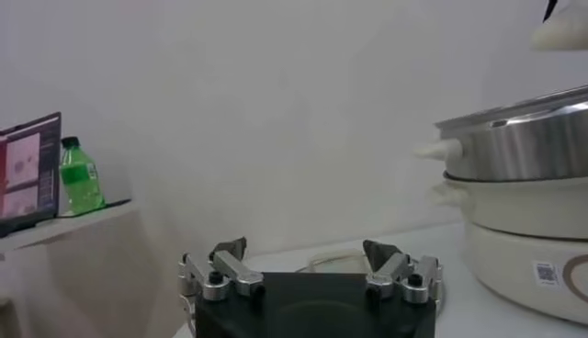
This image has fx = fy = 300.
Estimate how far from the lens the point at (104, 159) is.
About 824 mm.

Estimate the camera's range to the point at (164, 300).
Approximately 857 mm.

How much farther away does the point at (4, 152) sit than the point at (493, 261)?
Looks like 422 mm.

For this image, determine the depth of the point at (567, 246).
Depth: 281 mm.

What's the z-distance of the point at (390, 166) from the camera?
Looks like 666 mm.

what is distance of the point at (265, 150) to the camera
722 mm from the camera.

